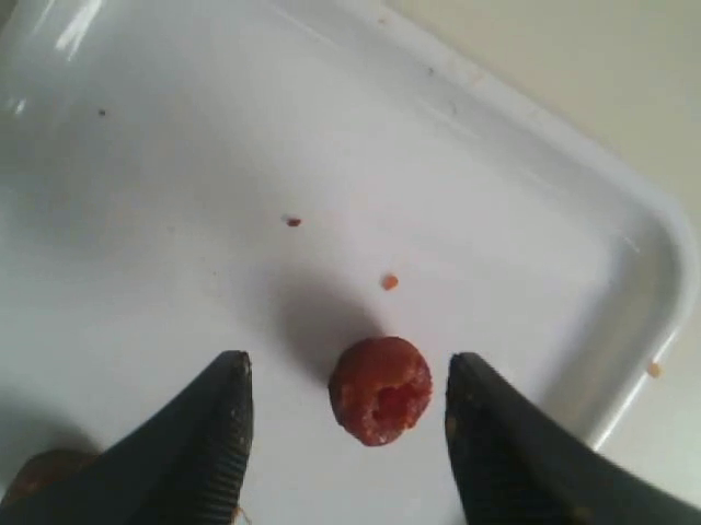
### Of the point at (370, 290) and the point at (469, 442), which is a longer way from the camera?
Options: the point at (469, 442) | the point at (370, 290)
the point at (370, 290)

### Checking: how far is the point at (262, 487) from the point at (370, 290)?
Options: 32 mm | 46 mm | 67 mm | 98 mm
67 mm

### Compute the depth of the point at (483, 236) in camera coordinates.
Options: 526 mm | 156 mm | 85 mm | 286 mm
156 mm

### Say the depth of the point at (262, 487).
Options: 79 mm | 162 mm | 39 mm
162 mm

